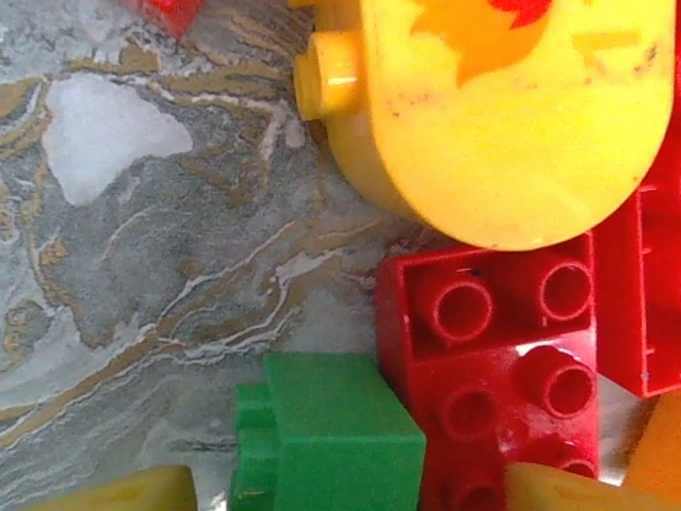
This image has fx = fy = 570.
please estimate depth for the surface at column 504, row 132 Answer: The camera is 67 mm from the surface at column 504, row 132.
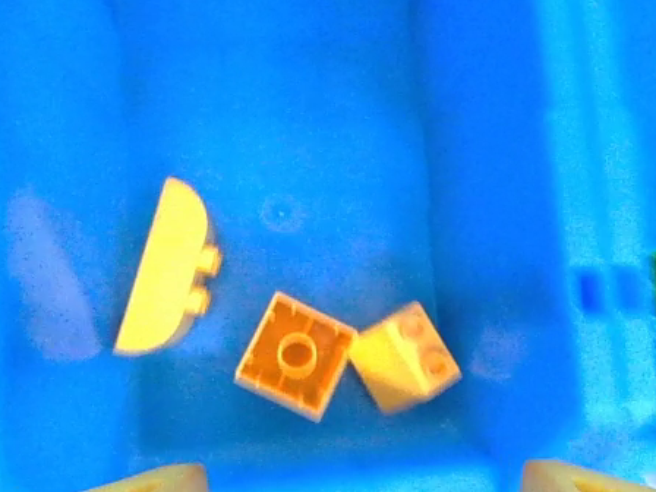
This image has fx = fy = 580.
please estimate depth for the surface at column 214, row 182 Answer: The camera is 244 mm from the surface at column 214, row 182.
